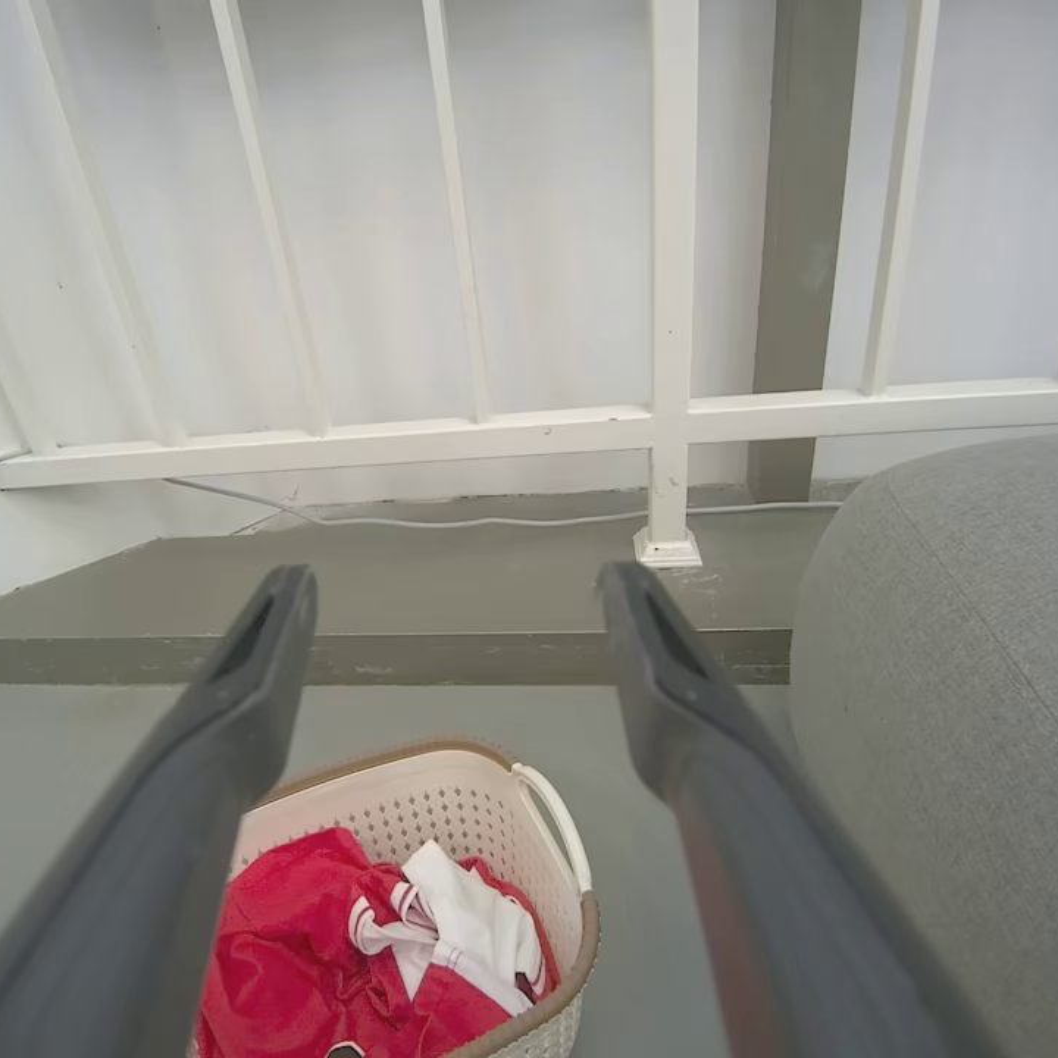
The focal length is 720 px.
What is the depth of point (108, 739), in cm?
83.6
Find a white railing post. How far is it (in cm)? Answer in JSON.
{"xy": [663, 541], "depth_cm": 85.5}
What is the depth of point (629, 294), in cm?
97.2
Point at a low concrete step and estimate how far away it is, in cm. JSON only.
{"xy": [454, 604], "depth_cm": 85.0}
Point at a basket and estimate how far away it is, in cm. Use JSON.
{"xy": [441, 791], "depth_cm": 57.5}
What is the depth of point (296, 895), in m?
0.52
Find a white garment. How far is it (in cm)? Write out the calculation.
Location: (468, 927)
Edge pixels: (407, 991), (501, 894)
Apparent size = √((501 − 407)² + (991 − 894)²) = 135 px
Real size ≈ 9.2 cm
Depth = focal length × real size ÷ apparent size = 720 × 9.2 ÷ 135 = 49.1 cm
